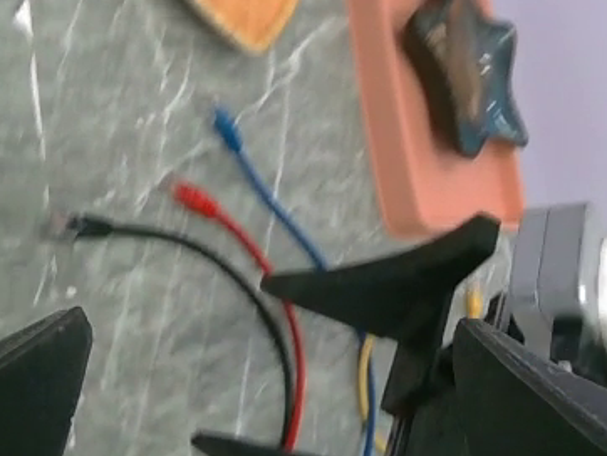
dist the surface at x=599, y=436 to the surface at x=191, y=143	403 mm
relative depth the surface at x=421, y=185 wrt the surface at x=604, y=450	566 mm
greater camera distance (the surface at x=599, y=436, the surface at x=191, y=143)	the surface at x=191, y=143
depth order the surface at x=47, y=440 vs the surface at x=176, y=178 - farther	the surface at x=176, y=178
the surface at x=272, y=383 distance from lens	472 mm
